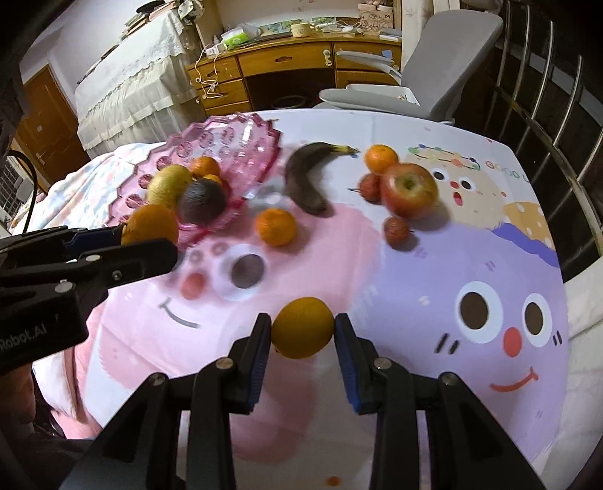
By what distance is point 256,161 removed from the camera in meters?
0.282

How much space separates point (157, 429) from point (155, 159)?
410mm

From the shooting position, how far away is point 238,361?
0.084 metres

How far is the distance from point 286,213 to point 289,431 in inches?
8.42

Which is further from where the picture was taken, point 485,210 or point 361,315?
point 485,210

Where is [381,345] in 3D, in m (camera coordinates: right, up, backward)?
(0.071, -0.077, -0.190)

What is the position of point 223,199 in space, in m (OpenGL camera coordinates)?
(-0.092, 0.070, -0.252)

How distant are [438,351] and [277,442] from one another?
0.558 feet

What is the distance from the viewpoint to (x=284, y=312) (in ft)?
0.395

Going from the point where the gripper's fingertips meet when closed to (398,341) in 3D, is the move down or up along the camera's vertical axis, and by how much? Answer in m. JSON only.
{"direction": "down", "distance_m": 0.038}

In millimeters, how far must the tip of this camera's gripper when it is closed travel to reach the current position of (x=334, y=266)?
113

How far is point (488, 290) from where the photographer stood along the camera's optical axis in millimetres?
191

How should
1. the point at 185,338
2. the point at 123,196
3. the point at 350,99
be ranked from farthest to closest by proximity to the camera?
the point at 350,99, the point at 123,196, the point at 185,338

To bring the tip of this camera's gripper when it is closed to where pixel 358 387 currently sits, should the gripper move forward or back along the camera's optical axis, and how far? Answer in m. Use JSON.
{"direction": "back", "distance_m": 0.059}

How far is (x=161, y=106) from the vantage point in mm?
1007

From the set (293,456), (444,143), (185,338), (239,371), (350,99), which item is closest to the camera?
(239,371)

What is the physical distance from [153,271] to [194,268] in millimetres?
166

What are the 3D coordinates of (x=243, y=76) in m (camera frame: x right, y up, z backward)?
(-0.323, 1.001, -0.936)

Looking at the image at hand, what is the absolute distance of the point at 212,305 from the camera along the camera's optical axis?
233 mm

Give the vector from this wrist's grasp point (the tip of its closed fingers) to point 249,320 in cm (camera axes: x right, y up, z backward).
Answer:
(-5.4, -2.4, -9.0)

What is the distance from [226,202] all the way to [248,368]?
22.1cm

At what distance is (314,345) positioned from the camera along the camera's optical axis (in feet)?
0.373

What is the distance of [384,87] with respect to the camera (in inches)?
25.83

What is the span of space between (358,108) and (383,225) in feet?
1.002

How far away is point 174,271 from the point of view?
26.2cm

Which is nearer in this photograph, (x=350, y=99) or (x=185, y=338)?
(x=185, y=338)

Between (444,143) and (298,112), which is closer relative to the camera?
(444,143)
